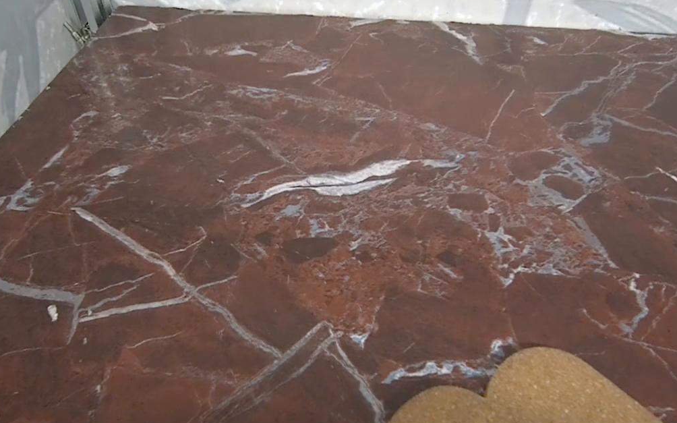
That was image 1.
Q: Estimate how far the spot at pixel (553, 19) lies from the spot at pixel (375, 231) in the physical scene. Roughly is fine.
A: Roughly 30 cm.
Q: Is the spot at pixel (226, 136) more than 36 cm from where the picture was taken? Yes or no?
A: No.
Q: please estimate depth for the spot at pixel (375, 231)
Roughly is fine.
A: Roughly 23 cm.
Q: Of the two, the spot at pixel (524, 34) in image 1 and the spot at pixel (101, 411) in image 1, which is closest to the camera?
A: The spot at pixel (101, 411) in image 1.
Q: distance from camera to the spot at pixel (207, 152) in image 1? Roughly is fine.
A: Roughly 27 cm.
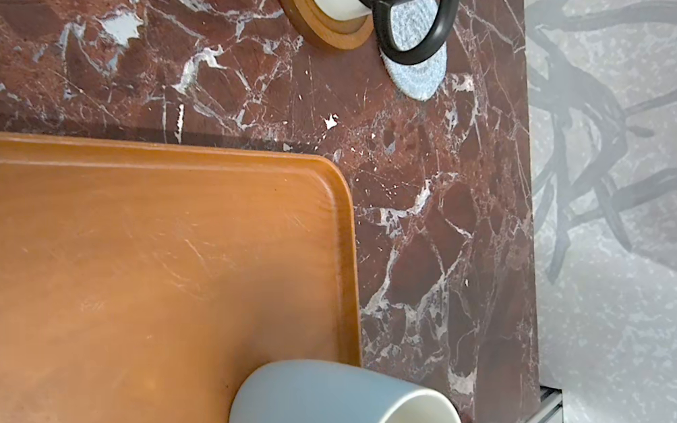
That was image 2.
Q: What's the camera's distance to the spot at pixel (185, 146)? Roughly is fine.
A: Roughly 23 cm.
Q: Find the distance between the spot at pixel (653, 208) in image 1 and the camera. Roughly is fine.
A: Roughly 26 cm.
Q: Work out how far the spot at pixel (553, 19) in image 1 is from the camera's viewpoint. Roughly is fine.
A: Roughly 42 cm.
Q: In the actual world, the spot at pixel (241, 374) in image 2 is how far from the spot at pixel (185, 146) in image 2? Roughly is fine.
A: Roughly 13 cm.
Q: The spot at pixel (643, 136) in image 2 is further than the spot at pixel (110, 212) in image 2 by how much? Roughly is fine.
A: Roughly 44 cm.
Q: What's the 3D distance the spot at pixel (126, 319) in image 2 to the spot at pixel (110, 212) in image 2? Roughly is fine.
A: Roughly 5 cm.
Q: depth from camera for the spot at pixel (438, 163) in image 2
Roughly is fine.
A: Roughly 46 cm.
